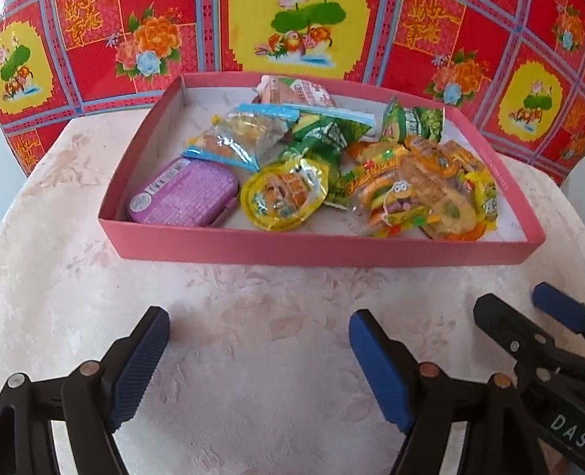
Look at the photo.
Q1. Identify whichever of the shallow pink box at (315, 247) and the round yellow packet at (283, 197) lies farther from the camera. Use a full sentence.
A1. For the shallow pink box at (315, 247) versus the round yellow packet at (283, 197), the deeper object is the round yellow packet.

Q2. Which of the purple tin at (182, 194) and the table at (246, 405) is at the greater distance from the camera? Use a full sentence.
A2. For the purple tin at (182, 194) versus the table at (246, 405), the deeper object is the purple tin.

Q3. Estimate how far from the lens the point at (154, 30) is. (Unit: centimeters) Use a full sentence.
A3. The camera is separated from the point at (154, 30) by 16.4 centimeters.

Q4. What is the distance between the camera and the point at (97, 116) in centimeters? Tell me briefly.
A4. The point at (97, 116) sits 20.9 centimeters from the camera.

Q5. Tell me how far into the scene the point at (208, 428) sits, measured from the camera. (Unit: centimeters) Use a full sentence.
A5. Relative to the camera, the point at (208, 428) sits at a depth of 9.1 centimeters.

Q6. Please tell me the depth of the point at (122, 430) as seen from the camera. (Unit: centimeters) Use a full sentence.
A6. The range from the camera to the point at (122, 430) is 8.1 centimeters.

